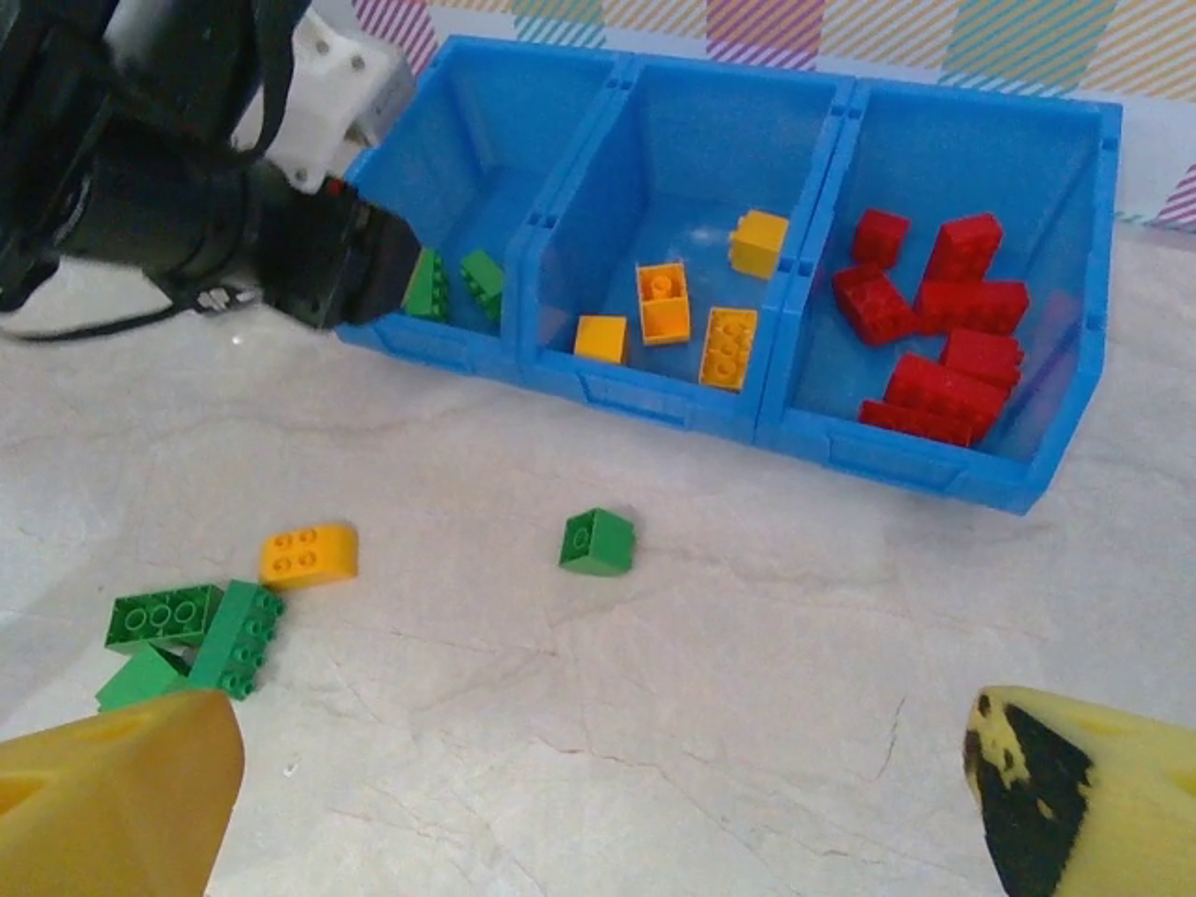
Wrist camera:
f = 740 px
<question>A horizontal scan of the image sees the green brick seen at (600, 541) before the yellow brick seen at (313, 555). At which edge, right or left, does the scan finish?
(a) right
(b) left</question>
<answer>b</answer>
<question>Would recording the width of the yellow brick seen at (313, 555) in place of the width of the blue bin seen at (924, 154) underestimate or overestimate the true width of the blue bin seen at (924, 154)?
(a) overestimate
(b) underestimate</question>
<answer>b</answer>
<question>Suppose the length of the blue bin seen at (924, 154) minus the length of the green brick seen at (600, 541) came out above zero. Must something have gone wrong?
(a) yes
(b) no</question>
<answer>b</answer>
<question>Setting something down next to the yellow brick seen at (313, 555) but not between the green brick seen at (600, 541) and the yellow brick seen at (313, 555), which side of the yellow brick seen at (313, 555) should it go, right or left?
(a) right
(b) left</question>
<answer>b</answer>
